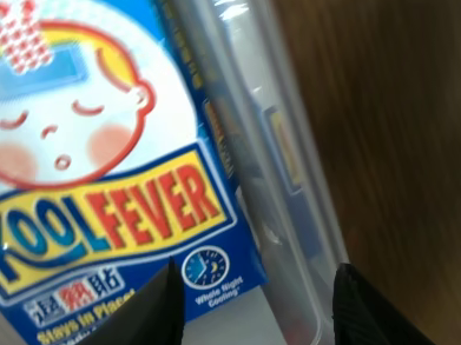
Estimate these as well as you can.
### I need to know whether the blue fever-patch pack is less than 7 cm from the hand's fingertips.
No

